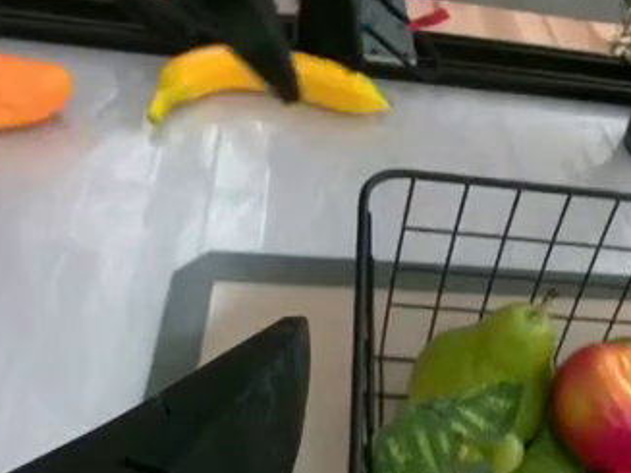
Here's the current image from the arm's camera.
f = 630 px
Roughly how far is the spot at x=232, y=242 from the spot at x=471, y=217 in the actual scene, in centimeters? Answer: 18.1 centimeters.
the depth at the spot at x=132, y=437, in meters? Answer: 0.069 meters.
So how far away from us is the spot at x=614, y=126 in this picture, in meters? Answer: 0.579 meters.
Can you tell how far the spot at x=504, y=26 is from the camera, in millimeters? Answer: 677 millimeters.
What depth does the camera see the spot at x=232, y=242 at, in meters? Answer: 0.445 meters.
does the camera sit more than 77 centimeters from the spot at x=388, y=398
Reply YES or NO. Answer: NO.
